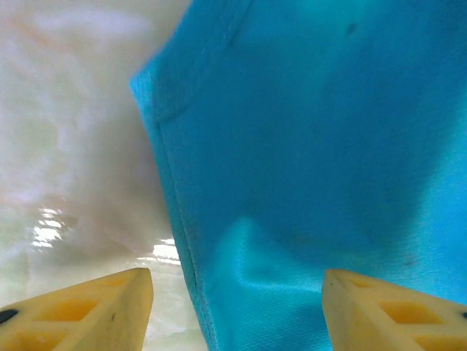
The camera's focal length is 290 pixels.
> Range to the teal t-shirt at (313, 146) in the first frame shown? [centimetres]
10.7
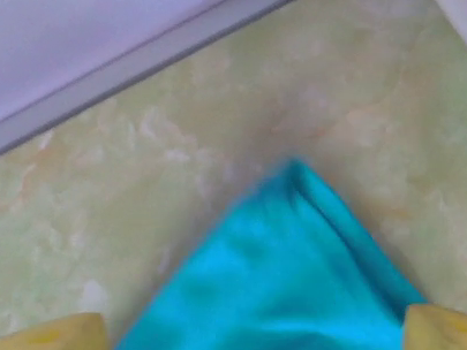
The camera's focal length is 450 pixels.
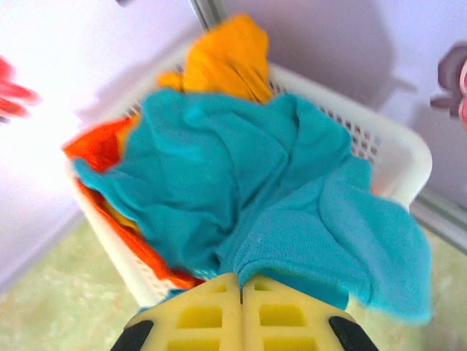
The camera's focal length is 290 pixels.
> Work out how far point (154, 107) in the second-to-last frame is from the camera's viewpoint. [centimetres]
28.4
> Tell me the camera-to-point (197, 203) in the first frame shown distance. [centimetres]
10.3
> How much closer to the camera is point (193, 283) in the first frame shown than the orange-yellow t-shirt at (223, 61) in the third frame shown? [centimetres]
22.3
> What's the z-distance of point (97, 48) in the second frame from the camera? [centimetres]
30.1
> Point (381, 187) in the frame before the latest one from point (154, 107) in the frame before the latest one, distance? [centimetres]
14.6
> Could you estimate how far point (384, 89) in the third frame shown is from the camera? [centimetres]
29.4
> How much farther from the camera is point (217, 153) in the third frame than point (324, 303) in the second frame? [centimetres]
8.8
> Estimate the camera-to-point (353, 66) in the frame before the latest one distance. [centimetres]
24.9
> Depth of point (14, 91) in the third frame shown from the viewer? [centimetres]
33.3
